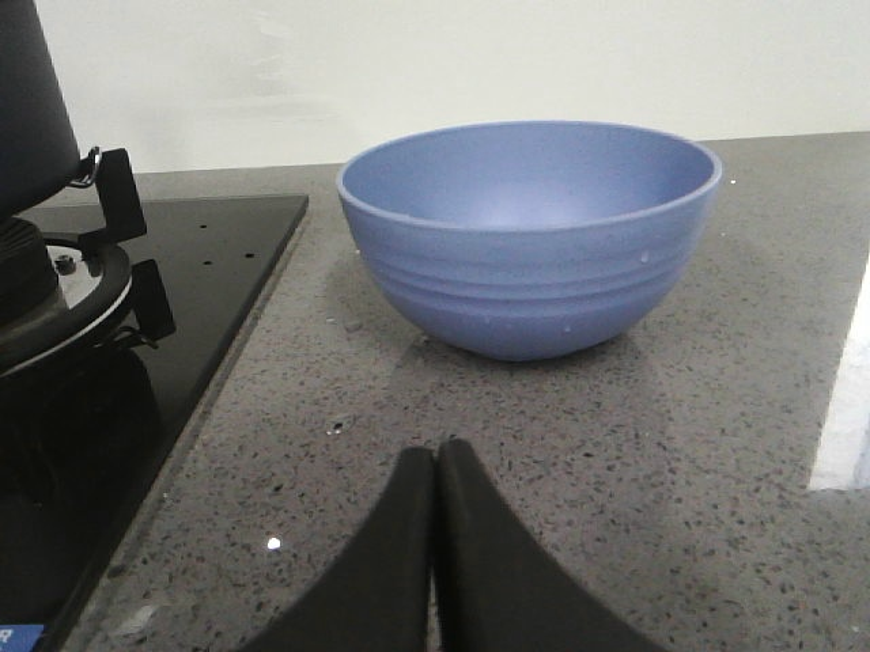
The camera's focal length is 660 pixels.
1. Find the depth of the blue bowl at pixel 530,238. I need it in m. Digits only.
0.202
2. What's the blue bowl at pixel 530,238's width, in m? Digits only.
0.121
